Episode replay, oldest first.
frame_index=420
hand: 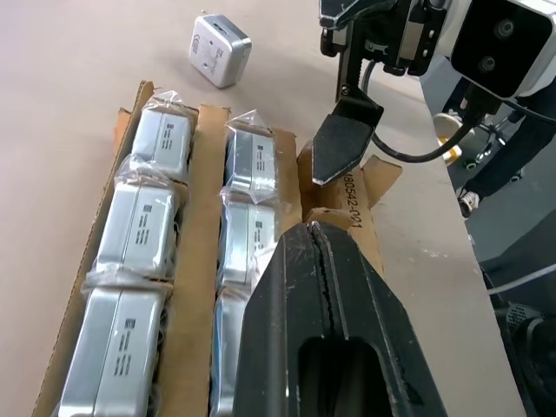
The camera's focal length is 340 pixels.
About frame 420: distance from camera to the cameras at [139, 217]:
13.3 centimeters
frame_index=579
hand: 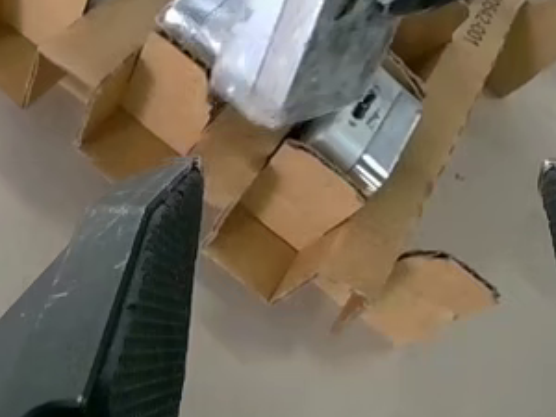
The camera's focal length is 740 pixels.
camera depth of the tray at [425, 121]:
21.8 centimeters
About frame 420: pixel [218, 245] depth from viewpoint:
14.9 centimeters
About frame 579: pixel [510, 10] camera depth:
26.4 centimeters
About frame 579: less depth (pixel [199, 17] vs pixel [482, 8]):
Pixel [199, 17]
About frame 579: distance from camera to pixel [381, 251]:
18.9 centimeters
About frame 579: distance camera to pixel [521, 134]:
29.4 centimeters
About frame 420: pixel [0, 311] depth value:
13.3 centimeters
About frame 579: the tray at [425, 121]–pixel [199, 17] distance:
7.6 centimeters
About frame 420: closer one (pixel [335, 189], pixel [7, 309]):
Pixel [7, 309]
